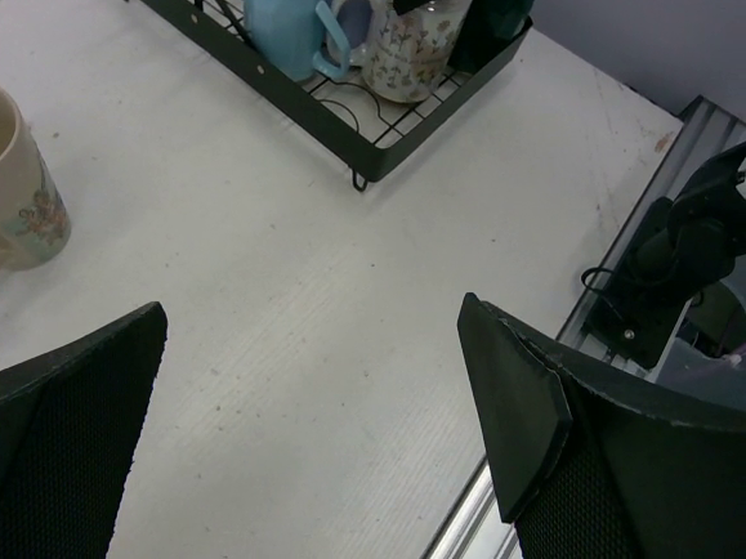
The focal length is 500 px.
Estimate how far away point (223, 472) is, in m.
0.376
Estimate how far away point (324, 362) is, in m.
0.424
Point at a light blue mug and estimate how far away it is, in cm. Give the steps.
Position in the image: (289, 17)
Edges: (248, 31), (325, 3)
Size in the image = sqrt((325 - 248)^2 + (31 - 3)^2) = 82 px
Physical size ≈ 7.9 cm
Depth = focal length * physical size / size in the image = 500 * 7.9 / 82 = 48.2 cm
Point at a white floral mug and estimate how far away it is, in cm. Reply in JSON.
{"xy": [403, 56], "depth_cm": 48.4}
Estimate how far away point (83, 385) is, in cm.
10.2
